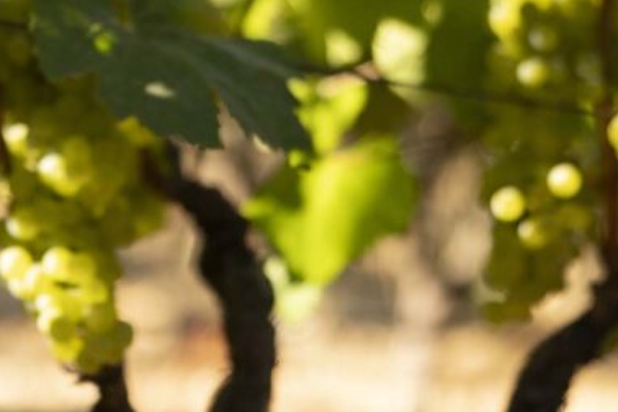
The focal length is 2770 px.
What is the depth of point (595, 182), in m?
1.581
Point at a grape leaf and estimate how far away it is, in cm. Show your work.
Pixel: (162, 64)
Opposite edges: (33, 8), (303, 128)
Span in the image = sqrt((303 - 33)^2 + (128 - 8)^2) = 295 px
Real span: about 14.4 cm
Distance = focal length * real span / span in the image = 2770 * 14.4 / 295 = 135.2 cm
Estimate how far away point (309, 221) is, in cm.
174.6
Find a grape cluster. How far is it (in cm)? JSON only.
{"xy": [548, 136], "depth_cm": 158.3}
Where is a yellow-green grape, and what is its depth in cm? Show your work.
Pixel: (69, 208)
Opposite edges: (18, 35), (85, 373)
Span in the image = sqrt((85 - 18)^2 + (373 - 35)^2) = 345 px
Real span: about 17.6 cm
Distance = focal length * real span / span in the image = 2770 * 17.6 / 345 = 141.3 cm
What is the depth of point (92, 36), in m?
1.346
